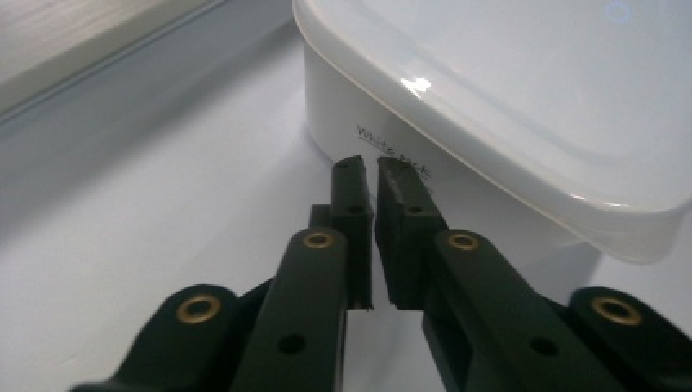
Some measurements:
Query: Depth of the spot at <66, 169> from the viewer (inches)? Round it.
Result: Its depth is about 5 in.
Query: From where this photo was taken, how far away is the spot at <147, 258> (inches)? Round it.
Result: The depth is 5 in.
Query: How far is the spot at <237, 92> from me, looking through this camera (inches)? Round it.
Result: Its depth is about 6 in.
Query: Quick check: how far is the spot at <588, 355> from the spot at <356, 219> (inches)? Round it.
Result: Around 2 in.
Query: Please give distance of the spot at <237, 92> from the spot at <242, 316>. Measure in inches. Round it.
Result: Best guess: 4 in.
